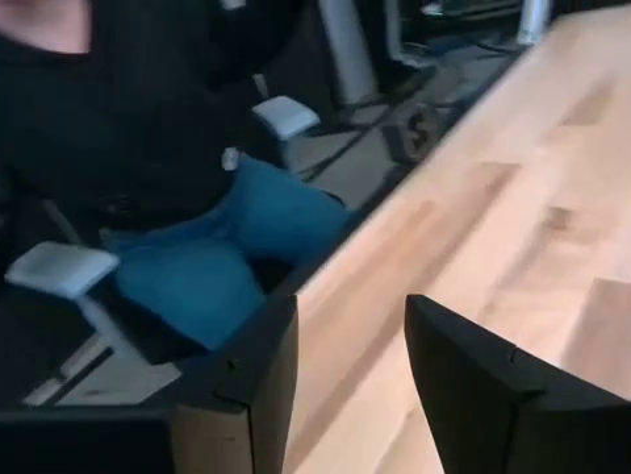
Q: Camera-to-person located at <204, 250> range (centimetres)?
A: Roughly 81 cm.
Q: Let me know the depth of point <460, 242>. (Unit: centimetres)
A: Roughly 32 cm.
Q: camera to point <581, 196> longer than camera to point <389, 210>? Yes or no?
A: No.
Q: How far into the scene is point <619, 102>, counting from the camera (centimetres)?
A: Roughly 40 cm.
Q: Compute the depth of point <355, 221> in camera coordinates. (Unit: centimetres)
A: Roughly 39 cm.
Q: Say the depth of point <193, 440>. (Unit: centimetres)
A: Roughly 4 cm.
Q: what is distance of point <367, 254> to the camera
(Unit: centimetres)
A: Roughly 35 cm.
Q: Estimate how far point <581, 196> lies from the person located at <204, 250> in the physical scene. (Unit: centimetres)
A: Roughly 65 cm.
